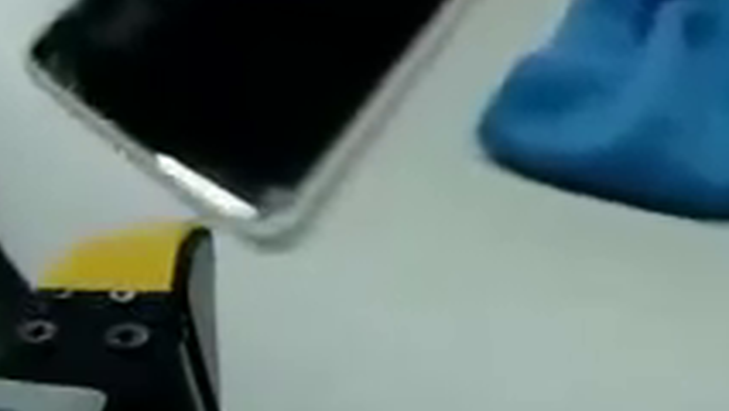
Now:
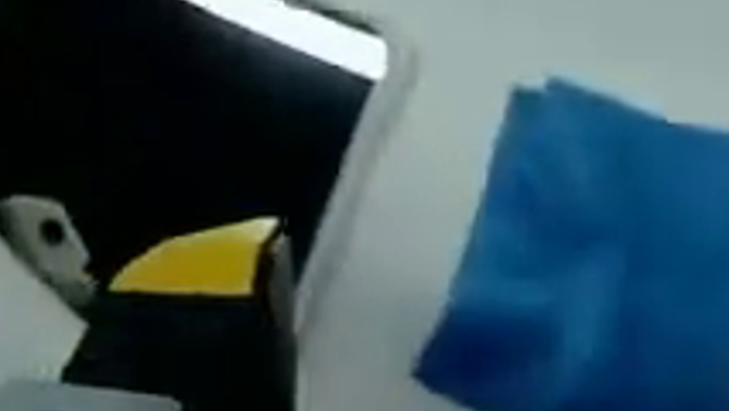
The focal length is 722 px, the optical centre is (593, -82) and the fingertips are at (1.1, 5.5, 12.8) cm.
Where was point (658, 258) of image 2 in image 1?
[720, 34]
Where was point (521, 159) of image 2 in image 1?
out of view
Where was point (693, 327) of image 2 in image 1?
out of view
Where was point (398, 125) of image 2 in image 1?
out of view
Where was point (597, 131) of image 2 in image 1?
out of view
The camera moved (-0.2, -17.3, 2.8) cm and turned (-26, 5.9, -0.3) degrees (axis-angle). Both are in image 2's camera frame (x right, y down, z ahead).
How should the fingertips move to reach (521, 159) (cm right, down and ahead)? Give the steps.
Same point in image 1: out of view, so can't triangulate
Depth ≈ 21.7 cm
Right of the camera ≈ -2.2 cm
Down from the camera ≈ 7.6 cm
Offset = (right, down, depth) - fingertips = (-2.2, 7.6, 21.7) - (1.1, 5.5, 12.8) = (-3.3, 2.1, 8.9) cm
If I closed now, would that point be between the fingertips? no
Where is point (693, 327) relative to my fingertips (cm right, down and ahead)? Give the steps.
Same point in image 1: out of view, so can't triangulate
Depth ≈ 18.7 cm
Right of the camera ≈ 2.9 cm
Down from the camera ≈ 12.0 cm
Offset = (right, down, depth) - fingertips = (2.9, 12.0, 18.7) - (1.1, 5.5, 12.8) = (1.8, 6.5, 5.9) cm
If I closed now, would that point be between the fingertips? no
